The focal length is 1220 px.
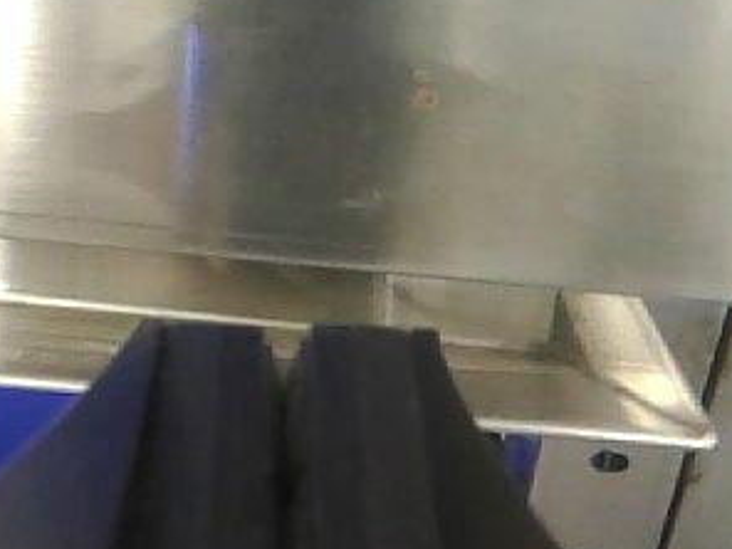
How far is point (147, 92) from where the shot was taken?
8.53 inches

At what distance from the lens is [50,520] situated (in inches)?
3.22

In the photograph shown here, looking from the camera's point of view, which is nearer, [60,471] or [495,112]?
[60,471]

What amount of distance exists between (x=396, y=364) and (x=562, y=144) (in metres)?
0.125

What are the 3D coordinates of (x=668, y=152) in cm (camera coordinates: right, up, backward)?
(5.5, 2.3, -22.8)

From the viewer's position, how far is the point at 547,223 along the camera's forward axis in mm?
232

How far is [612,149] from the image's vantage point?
0.745 ft

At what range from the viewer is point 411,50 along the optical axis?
21.6 centimetres

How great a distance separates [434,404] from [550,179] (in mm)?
131

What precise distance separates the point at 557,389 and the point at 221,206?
7.9 cm

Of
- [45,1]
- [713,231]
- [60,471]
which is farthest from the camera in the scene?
[713,231]

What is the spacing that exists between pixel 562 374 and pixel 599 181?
4.8 cm

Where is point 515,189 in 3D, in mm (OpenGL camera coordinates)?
(28, 16, -229)

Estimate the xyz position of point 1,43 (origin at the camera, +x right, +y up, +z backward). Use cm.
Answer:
(-6.5, 4.1, -21.1)

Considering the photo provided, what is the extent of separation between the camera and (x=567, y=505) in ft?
1.455

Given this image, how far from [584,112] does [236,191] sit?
2.56 inches

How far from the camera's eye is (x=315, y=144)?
0.223 metres

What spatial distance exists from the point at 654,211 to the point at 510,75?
0.039m

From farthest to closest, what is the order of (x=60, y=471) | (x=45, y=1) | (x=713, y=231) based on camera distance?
(x=713, y=231) > (x=45, y=1) > (x=60, y=471)

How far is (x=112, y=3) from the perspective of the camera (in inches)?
8.21

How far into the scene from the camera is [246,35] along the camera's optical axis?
0.213 metres
